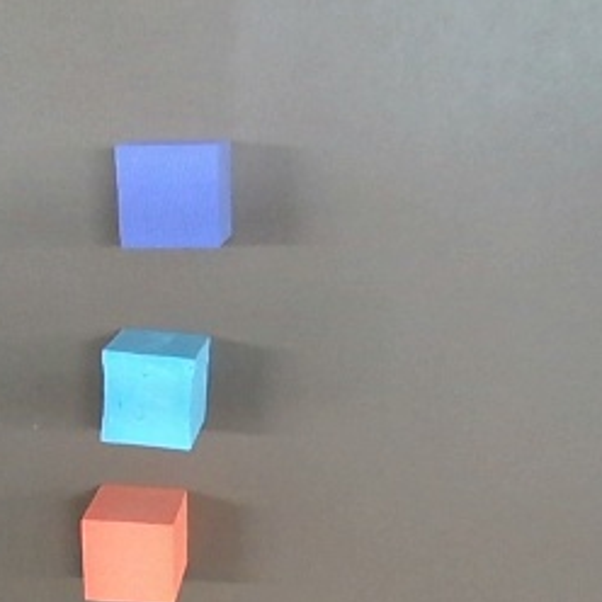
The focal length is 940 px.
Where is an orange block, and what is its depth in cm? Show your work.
Pixel: (132, 523)
Edge pixels: (82, 543), (184, 547)
Span in the image = √((184 - 82)² + (547 - 543)²) = 102 px
Actual span ≈ 6.7 cm
Depth = focal length × actual span / span in the image = 940 × 6.7 / 102 = 61.7 cm
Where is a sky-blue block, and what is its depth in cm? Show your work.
Pixel: (154, 370)
Edge pixels: (105, 385), (204, 393)
Span in the image = √((204 - 105)² + (393 - 385)²) = 99 px
Actual span ≈ 6.2 cm
Depth = focal length × actual span / span in the image = 940 × 6.2 / 99 = 58.9 cm
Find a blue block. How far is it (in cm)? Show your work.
Pixel: (175, 183)
Edge pixels: (118, 197), (230, 193)
Span in the image = √((230 - 118)² + (197 - 193)²) = 112 px
Actual span ≈ 6.5 cm
Depth = focal length × actual span / span in the image = 940 × 6.5 / 112 = 54.6 cm
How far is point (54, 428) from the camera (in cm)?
66.4
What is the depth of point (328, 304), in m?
0.617
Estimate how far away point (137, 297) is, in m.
0.629
